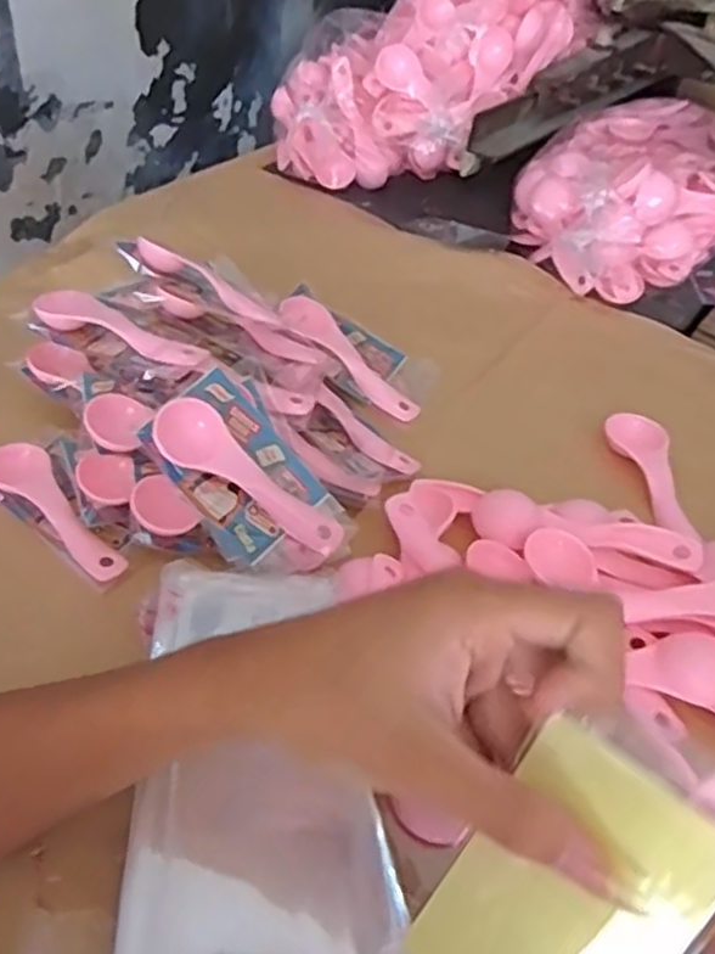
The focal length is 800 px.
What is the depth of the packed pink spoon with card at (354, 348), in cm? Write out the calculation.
Opposite edges: (277, 310), (421, 408)
Physical size across the line of sight ≈ 11.6 cm
Size in pixels = √((421 - 277)² + (408 - 310)²) = 174 px
Distance = focal length × physical size / size in pixels = 800 × 11.6 / 174 = 53.3 cm
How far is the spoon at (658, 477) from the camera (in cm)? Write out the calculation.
Opposite edges: (619, 413), (698, 544)
Physical size across the line of sight ≈ 8.9 cm
Size in pixels = √((698 - 619)² + (544 - 413)²) = 153 px
Distance = focal length × physical size / size in pixels = 800 × 8.9 / 153 = 46.5 cm
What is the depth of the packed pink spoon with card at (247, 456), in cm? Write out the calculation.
Opposite edges: (181, 391), (313, 568)
Physical size across the line of sight ≈ 11.5 cm
Size in pixels = √((313 - 181)² + (568 - 391)²) = 221 px
Distance = focal length × physical size / size in pixels = 800 × 11.5 / 221 = 41.6 cm
